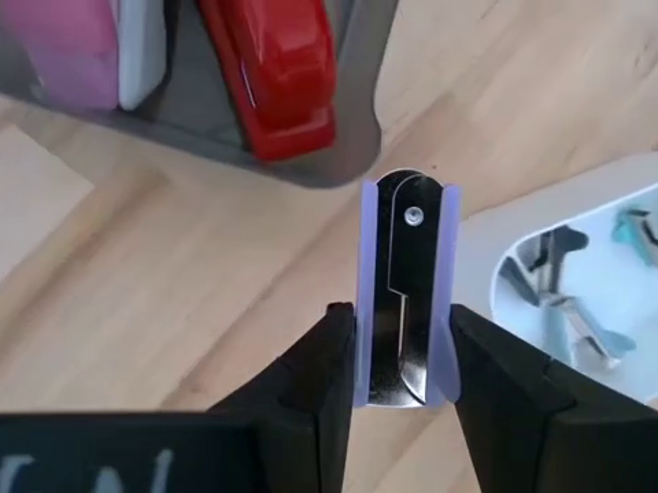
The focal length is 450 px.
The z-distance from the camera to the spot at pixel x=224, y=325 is 24cm.
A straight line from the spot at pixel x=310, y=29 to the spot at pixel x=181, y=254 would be 13cm long.
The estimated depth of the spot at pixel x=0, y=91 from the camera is 20cm.
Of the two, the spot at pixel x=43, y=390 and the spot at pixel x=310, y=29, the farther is the spot at pixel x=43, y=390.
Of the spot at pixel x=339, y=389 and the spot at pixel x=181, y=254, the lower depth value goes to the spot at pixel x=339, y=389.
